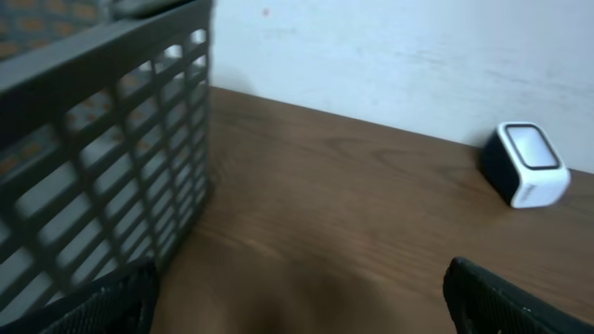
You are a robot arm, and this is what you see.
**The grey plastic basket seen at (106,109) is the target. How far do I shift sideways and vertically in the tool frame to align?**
left by 10.6 cm; up by 2.8 cm

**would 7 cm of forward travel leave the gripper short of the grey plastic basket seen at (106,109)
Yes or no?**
yes

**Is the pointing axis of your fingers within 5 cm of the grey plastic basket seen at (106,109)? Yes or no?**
no

